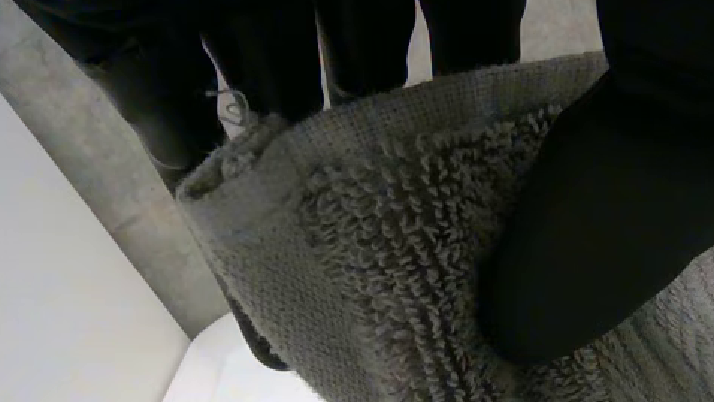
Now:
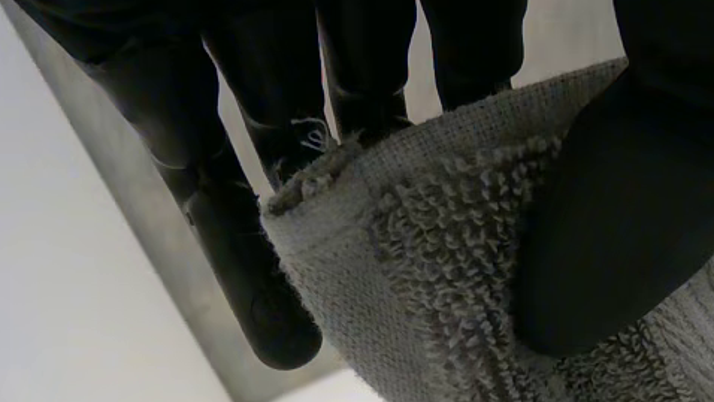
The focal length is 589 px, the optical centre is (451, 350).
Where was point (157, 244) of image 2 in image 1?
[67, 150]
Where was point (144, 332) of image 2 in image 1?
[62, 247]
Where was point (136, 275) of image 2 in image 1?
[45, 185]
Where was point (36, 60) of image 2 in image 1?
out of view
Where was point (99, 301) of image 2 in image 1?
[1, 211]
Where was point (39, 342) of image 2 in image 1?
out of view
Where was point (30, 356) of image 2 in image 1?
out of view
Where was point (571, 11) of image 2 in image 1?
out of view
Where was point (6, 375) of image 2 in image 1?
out of view
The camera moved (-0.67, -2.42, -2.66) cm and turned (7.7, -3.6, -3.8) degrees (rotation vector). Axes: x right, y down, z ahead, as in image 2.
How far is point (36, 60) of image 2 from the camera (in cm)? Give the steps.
Same point in image 1: out of view, so can't triangulate
Depth ≈ 59.2 cm
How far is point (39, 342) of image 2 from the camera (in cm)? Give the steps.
Same point in image 1: out of view, so can't triangulate
Depth ≈ 41.8 cm
